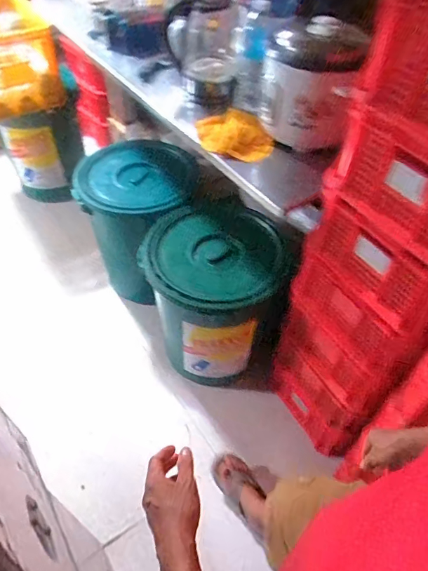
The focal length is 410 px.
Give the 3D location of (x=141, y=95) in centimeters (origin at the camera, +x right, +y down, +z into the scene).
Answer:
(-21.2, -55.6, 119.7)

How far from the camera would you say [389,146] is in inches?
27.00

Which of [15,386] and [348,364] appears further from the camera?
[15,386]

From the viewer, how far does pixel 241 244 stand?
1192 millimetres

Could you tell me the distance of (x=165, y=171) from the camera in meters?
1.50

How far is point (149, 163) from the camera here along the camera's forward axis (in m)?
1.49

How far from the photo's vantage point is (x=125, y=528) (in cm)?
120.4

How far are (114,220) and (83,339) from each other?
21.00 inches

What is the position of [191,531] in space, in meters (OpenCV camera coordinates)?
(-0.025, 0.272, 0.453)

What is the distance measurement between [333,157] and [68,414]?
118.6 cm

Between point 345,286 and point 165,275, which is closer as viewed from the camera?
point 345,286

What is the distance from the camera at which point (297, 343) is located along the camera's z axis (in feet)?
3.93

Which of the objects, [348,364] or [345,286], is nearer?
[345,286]

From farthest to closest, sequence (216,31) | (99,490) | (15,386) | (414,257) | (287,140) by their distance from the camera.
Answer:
(15,386), (99,490), (216,31), (287,140), (414,257)

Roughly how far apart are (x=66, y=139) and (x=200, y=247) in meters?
1.00

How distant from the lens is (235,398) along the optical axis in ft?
4.88

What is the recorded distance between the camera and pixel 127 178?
54.91 inches

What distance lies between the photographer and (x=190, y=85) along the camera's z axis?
3.647 ft

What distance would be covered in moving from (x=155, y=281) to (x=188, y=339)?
0.777ft

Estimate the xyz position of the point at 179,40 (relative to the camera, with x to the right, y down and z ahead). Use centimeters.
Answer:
(-10.3, -72.4, 121.0)

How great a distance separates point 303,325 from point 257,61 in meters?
0.69

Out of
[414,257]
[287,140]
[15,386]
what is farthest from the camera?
[15,386]

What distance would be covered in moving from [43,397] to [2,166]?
3.697ft
